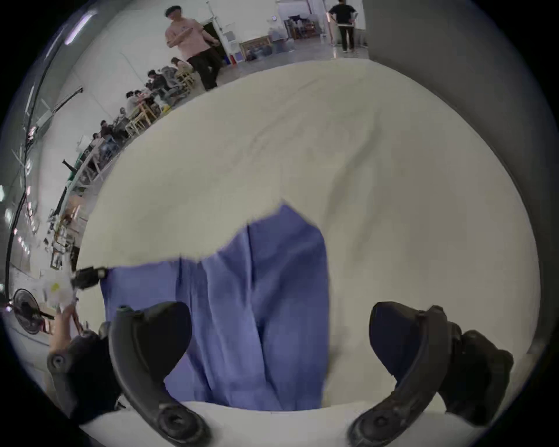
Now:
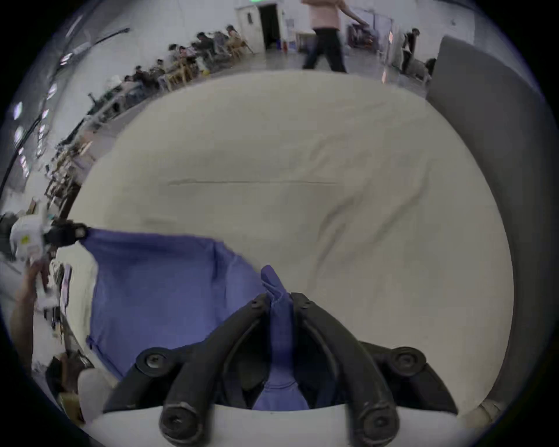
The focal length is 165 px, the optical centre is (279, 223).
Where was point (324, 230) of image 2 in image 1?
[274, 209]
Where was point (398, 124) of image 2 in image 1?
[342, 88]
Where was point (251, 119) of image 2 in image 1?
[201, 135]
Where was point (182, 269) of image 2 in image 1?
[163, 283]
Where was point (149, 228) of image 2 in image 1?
[135, 258]
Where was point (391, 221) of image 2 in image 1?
[347, 178]
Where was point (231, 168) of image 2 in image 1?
[189, 184]
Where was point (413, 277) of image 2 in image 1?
[392, 229]
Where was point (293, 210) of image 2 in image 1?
[243, 200]
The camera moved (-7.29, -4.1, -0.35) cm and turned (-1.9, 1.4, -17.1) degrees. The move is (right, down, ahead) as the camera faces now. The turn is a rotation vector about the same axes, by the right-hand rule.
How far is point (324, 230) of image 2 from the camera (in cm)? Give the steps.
In image 1: (274, 209)
Lens distortion: small
Corrected for the turn = (274, 209) rotated by (1.9, -1.4, 17.1) degrees = (275, 202)
Disparity in x = 275 - 324 = -49 px
Pixels from centre = 275 - 279 = -4 px
Depth = (focal length × move right - pixels from centre × move ahead) / disparity = (165 × (-7.29) - (-4) × (-0.35)) / (-49) = (-1202.85 - 1.4) / (-49) = -1204.25 / (-49) = 24.6 cm
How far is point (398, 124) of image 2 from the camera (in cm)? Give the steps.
In image 1: (342, 88)
Lens distortion: too large to triangulate
Depth ≈ 36.5 cm
